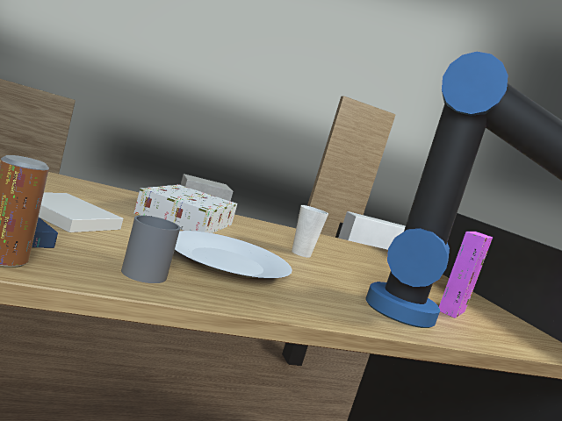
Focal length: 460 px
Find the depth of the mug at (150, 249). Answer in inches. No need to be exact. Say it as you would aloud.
twenty-six inches
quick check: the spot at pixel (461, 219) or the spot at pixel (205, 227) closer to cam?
the spot at pixel (205, 227)
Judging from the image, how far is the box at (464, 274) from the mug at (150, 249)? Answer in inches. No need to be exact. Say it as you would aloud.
twenty-five inches
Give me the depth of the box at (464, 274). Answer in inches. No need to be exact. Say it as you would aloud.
thirty-seven inches
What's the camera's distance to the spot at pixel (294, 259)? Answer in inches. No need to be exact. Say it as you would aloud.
forty-one inches
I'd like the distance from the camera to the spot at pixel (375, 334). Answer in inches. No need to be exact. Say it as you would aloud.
twenty-nine inches
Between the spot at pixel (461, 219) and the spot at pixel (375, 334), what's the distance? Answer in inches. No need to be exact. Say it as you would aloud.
thirty-one inches
